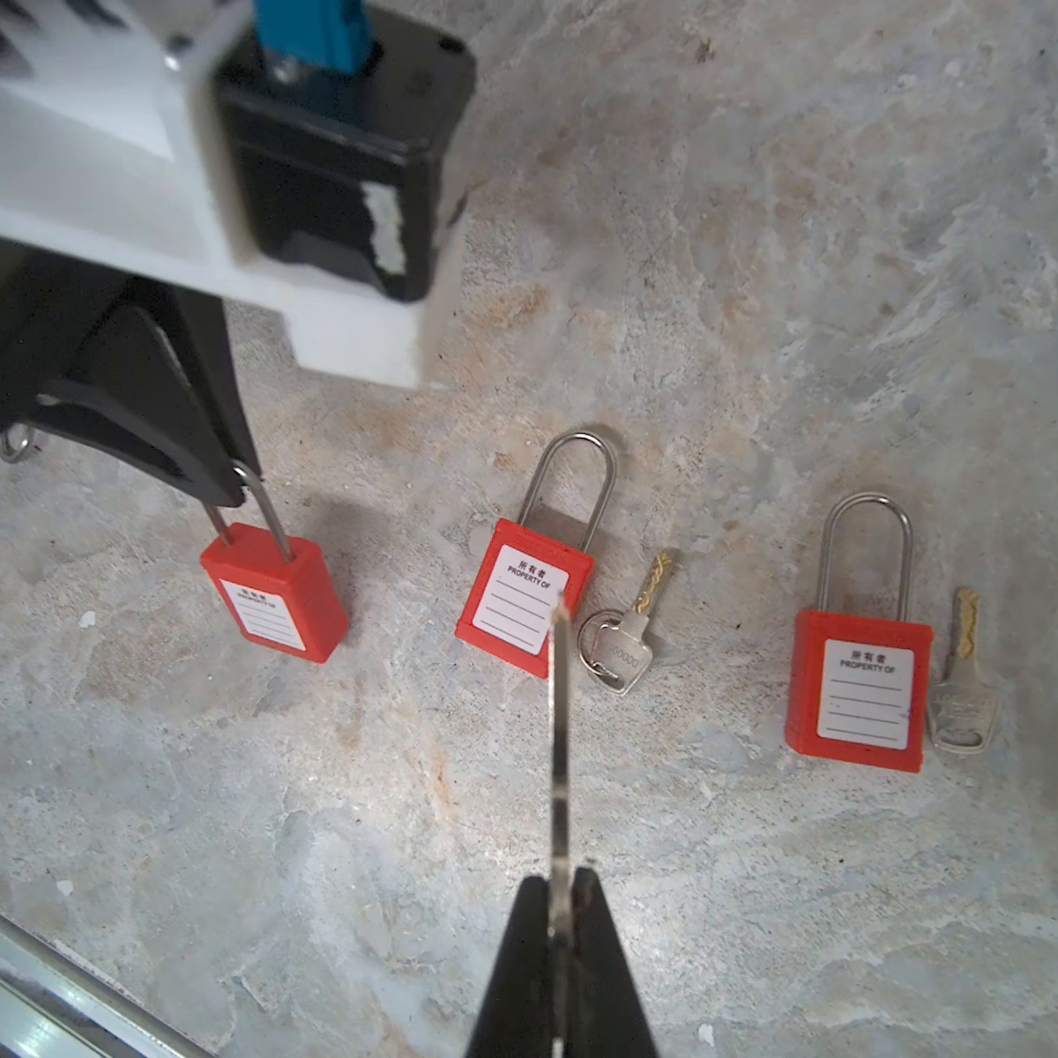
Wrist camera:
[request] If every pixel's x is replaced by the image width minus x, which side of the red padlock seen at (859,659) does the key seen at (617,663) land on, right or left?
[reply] Right.
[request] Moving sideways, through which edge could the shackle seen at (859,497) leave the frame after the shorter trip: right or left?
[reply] Right.
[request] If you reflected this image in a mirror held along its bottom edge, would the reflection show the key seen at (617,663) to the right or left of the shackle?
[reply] Left.
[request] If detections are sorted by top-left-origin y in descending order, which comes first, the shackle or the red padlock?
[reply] The red padlock.
